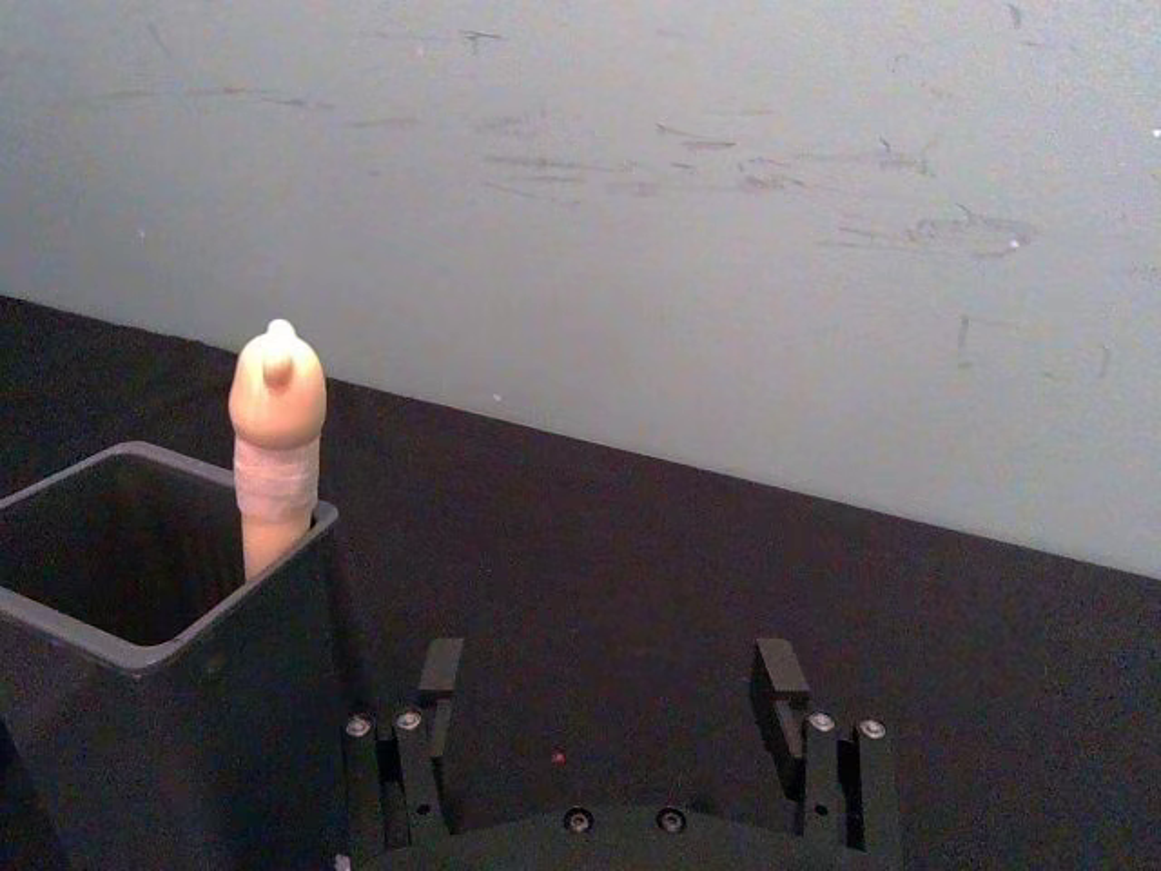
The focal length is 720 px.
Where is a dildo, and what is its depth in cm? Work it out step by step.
Pixel: (274, 452)
Edges: (233, 450), (320, 450)
Size in the image = 320 − 233 = 87 px
Real size ≈ 1.5 cm
Depth = focal length × real size ÷ size in the image = 720 × 1.5 ÷ 87 = 12.4 cm
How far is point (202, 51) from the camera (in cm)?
42.7
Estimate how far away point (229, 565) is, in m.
0.170
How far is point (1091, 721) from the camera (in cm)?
28.0
